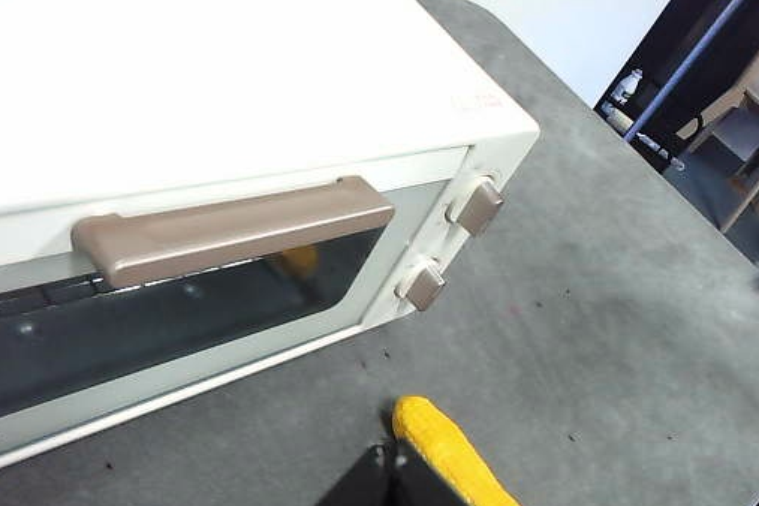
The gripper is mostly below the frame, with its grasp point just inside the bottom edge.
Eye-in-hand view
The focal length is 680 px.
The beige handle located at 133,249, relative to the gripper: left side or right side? left
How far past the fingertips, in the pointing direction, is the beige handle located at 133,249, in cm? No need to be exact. 12 centimetres
